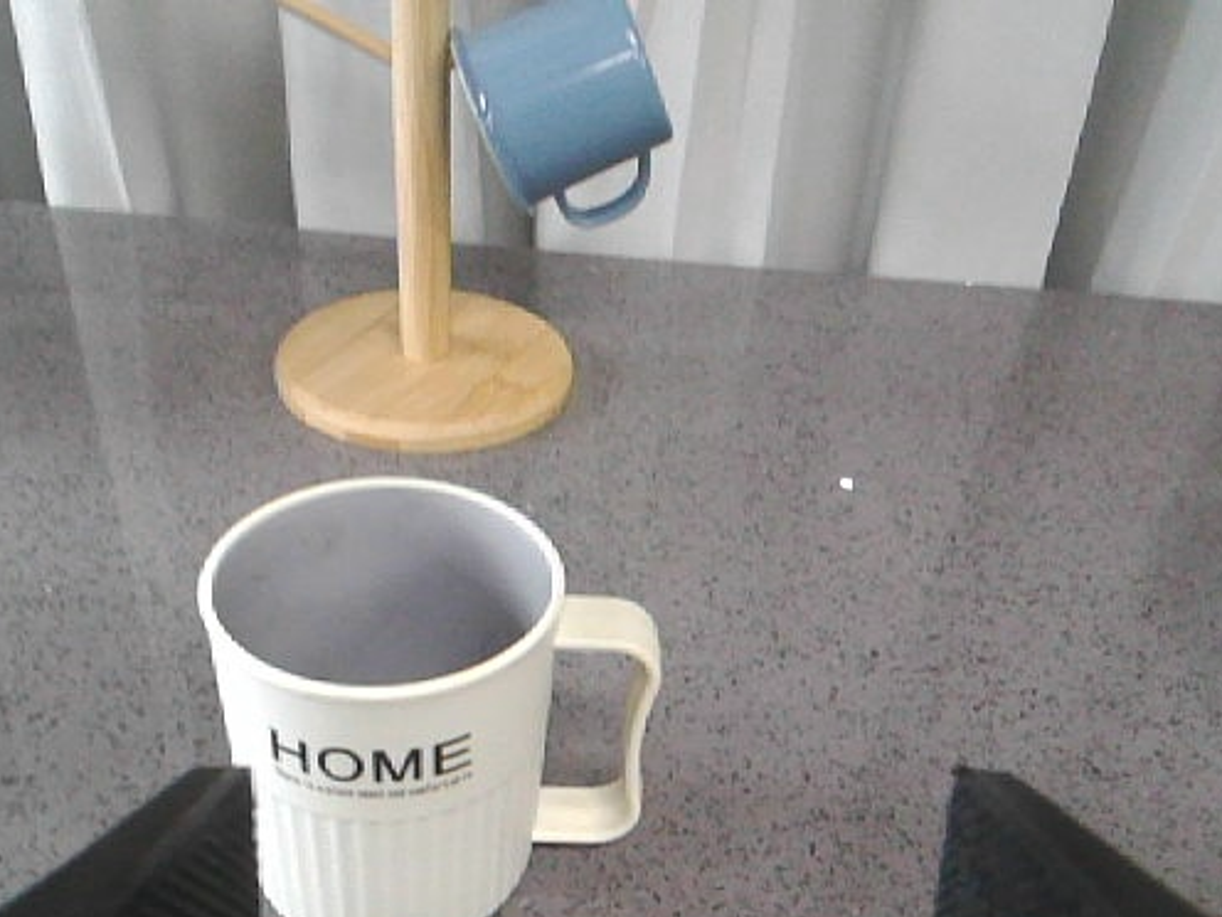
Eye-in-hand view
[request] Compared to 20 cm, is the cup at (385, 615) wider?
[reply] no
